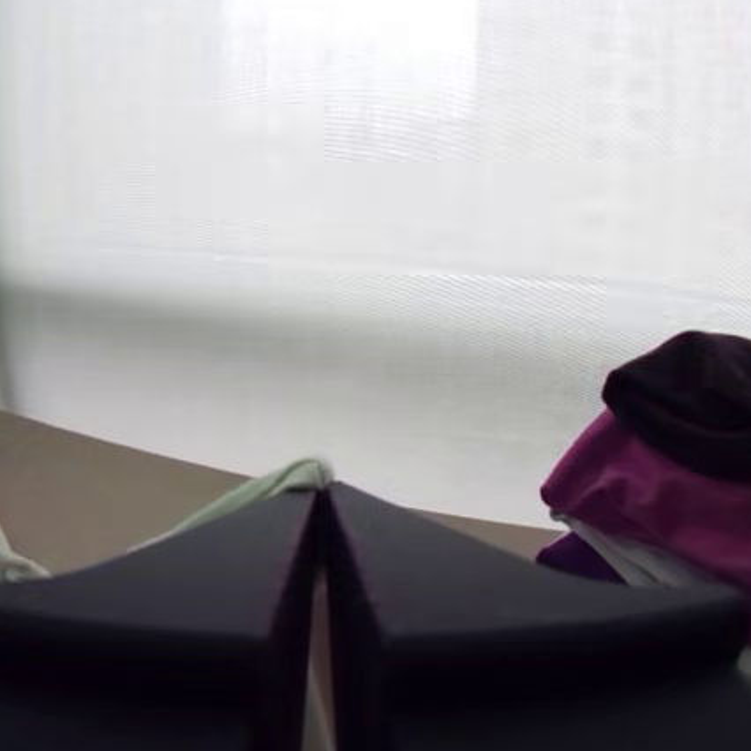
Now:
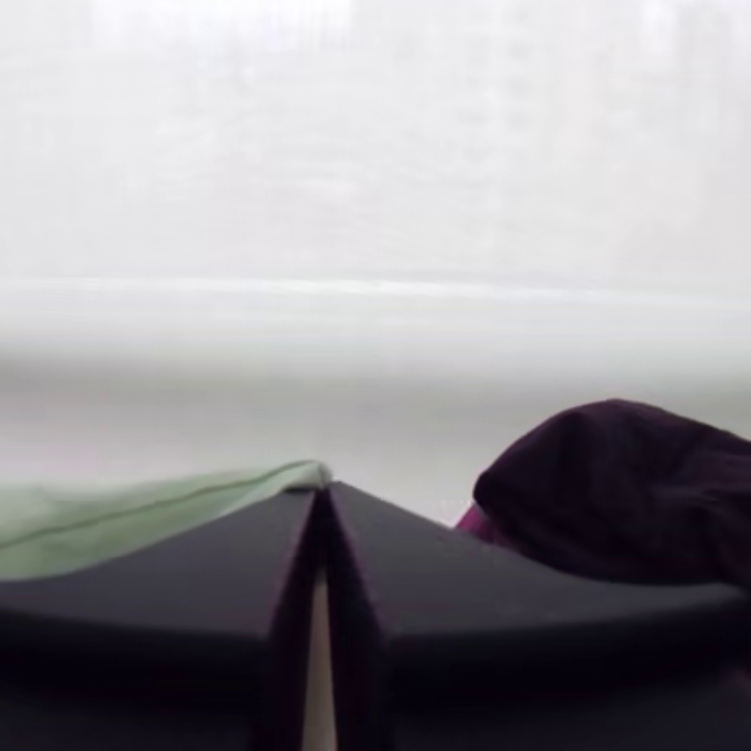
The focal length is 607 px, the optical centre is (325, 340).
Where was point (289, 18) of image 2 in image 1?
[455, 24]
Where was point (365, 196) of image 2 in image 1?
[510, 180]
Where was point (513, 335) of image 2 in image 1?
[631, 320]
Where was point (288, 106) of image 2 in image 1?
[449, 97]
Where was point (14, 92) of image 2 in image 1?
[208, 65]
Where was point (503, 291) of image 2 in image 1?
[623, 277]
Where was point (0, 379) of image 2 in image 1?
[145, 332]
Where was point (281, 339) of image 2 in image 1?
[423, 308]
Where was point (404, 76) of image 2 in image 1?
[547, 79]
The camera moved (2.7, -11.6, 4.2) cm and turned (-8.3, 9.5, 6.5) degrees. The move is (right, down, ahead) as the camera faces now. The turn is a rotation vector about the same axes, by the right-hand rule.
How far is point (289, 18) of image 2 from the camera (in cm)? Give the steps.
In image 1: (455, 24)
Lens distortion: too large to triangulate
Estimated depth ≈ 38.6 cm
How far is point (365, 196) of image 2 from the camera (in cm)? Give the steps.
In image 1: (510, 180)
Lens distortion: too large to triangulate
Estimated depth ≈ 44.8 cm
